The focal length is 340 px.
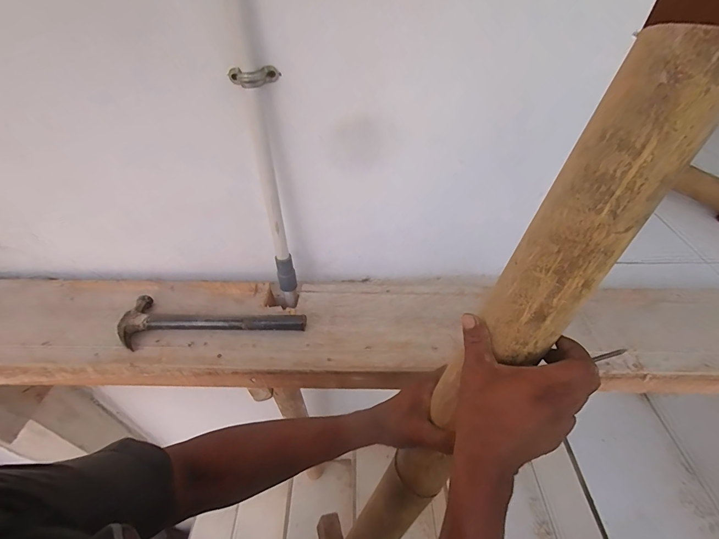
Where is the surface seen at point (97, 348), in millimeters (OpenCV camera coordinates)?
(-415, 126, 540)

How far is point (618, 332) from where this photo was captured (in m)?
0.583

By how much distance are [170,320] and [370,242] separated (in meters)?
0.385

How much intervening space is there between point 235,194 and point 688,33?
0.621 meters

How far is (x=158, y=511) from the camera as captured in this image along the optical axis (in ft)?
1.100

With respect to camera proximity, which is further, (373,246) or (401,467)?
(373,246)

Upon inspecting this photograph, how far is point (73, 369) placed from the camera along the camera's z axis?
21.06 inches

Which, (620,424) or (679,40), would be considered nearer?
(679,40)

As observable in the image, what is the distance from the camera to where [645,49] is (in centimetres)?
22.6

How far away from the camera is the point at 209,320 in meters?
0.566

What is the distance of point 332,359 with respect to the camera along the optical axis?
0.545 metres

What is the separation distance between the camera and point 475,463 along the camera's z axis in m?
0.275

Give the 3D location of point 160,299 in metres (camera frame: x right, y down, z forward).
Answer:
(-0.367, 0.055, 0.629)

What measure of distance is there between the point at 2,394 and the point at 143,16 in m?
0.846

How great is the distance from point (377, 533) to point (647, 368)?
0.490 metres

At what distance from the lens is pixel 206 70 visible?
0.449 m

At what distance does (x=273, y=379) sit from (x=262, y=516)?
100.6cm

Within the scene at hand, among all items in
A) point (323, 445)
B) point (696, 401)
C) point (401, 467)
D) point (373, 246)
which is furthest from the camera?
point (696, 401)

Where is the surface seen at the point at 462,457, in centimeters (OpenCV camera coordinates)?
(8.4, 15.5, 28.0)

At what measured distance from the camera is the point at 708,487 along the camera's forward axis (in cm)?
74.2

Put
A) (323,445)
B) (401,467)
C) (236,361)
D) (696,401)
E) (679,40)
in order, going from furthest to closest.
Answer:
(696,401)
(236,361)
(401,467)
(323,445)
(679,40)

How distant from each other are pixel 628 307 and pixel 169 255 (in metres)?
0.902

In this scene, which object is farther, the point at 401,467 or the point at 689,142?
the point at 401,467
